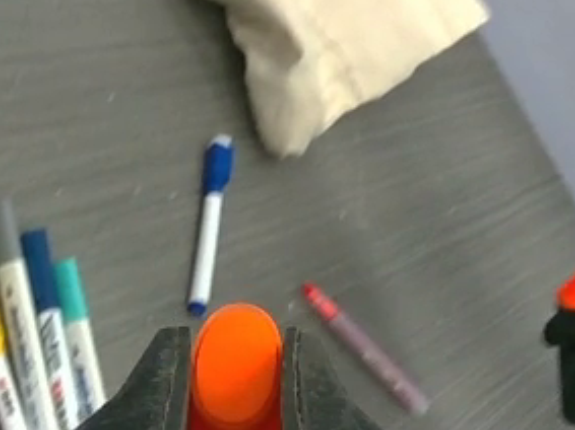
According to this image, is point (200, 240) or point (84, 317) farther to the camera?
point (200, 240)

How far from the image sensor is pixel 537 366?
0.572m

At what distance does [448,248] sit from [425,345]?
90 millimetres

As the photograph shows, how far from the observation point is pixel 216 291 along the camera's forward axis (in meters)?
0.423

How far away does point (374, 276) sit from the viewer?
50.7 centimetres

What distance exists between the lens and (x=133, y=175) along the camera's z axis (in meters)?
0.423

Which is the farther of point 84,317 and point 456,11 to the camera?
point 456,11

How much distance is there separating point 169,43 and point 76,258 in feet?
0.550

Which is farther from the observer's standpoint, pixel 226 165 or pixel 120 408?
pixel 226 165

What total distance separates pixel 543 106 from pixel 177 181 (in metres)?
0.458

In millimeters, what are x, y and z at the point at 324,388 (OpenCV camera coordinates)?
(5, 24, 111)

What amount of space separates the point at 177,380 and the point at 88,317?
267 mm

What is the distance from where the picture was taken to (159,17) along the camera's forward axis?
491mm

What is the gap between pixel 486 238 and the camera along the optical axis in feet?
1.984

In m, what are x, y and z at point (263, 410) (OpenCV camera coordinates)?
(-0.004, 0.030, 0.121)

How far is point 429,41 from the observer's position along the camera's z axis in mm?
606

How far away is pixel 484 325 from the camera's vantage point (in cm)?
55.5

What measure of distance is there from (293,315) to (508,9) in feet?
1.513

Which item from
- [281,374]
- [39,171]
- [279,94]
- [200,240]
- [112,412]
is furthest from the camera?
[279,94]

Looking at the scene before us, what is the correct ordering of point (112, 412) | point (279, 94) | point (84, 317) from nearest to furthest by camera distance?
point (112, 412) < point (84, 317) < point (279, 94)

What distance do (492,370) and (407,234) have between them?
0.354 feet

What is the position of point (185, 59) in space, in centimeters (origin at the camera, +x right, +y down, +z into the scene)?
(-6.2, -9.4, 48.8)

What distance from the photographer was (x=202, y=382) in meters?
0.122
